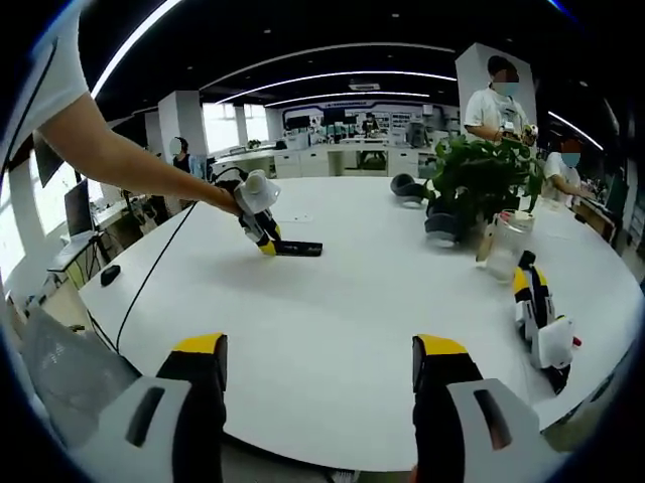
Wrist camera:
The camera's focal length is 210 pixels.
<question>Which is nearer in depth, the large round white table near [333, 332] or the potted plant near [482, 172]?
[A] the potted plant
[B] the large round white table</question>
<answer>B</answer>
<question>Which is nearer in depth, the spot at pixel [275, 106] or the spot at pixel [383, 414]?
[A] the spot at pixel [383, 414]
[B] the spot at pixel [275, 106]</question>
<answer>A</answer>
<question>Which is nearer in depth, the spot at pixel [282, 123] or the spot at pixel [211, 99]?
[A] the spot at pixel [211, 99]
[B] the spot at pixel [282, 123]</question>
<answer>A</answer>
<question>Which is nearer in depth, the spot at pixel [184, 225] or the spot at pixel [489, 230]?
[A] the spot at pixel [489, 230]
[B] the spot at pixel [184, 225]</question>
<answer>A</answer>
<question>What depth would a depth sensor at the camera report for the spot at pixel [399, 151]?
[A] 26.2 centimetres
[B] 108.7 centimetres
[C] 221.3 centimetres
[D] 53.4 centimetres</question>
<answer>C</answer>
